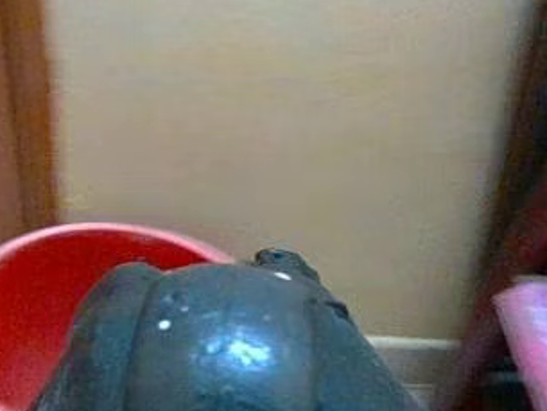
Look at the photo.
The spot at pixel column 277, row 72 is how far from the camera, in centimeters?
71.0 cm

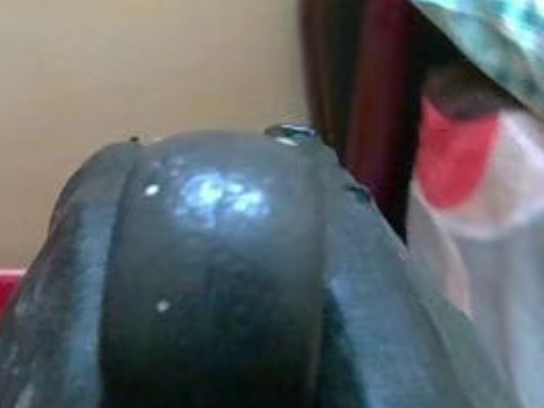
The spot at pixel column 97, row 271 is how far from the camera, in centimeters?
7.1 cm

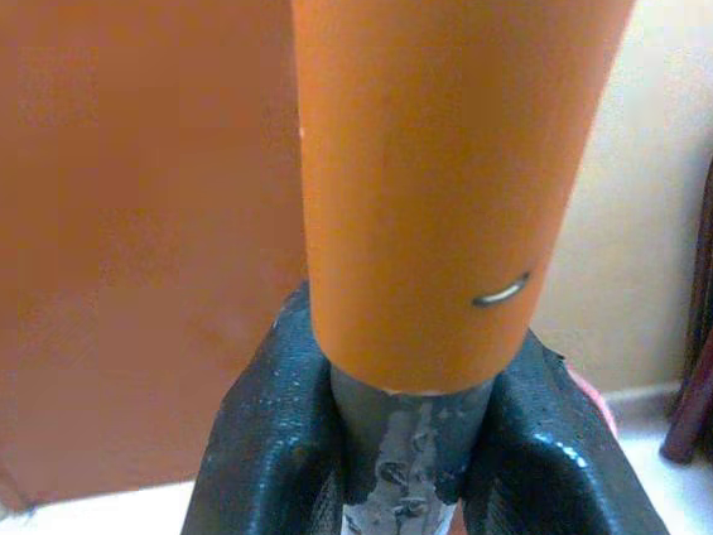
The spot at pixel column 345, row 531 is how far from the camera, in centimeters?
8.2 cm

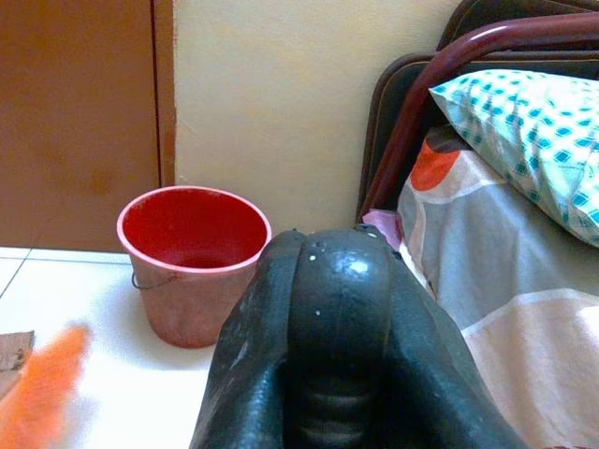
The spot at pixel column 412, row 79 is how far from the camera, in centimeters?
75.6 cm

